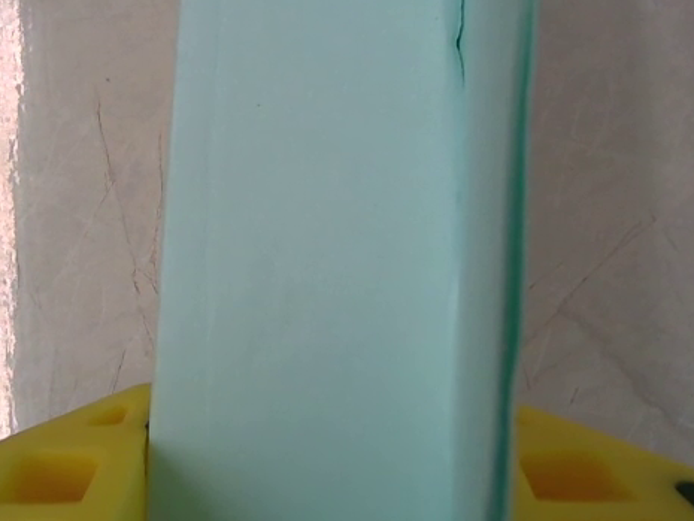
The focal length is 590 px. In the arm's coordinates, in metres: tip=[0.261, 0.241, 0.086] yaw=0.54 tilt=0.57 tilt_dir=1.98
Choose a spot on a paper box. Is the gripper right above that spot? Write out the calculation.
Paper box: at (335, 215)
Where the gripper would land: (306, 423)
Gap right in the image ≈ 0.001 m
Gap up in the image ≈ 0.031 m
Image right, in the arm's axes = (cos(yaw), sin(yaw)) = (cos(0.54), sin(0.54)) = (0.858, 0.514)
Image up, in the arm's axes = (-sin(yaw), cos(yaw)) = (-0.514, 0.858)
Move = gap right * image right + gap up * image up = 0.001 * (0.858, 0.514) + 0.031 * (-0.514, 0.858) = (-0.015, 0.027) m
Goal = tip + move = (0.261, 0.241) + (-0.015, 0.027) = (0.246, 0.268) m
Distance to move = sqrt((-0.015)^2 + 0.027^2) = 0.031 m
Lined up (within 0.02 m)? 0.031 >= 0.02, so no
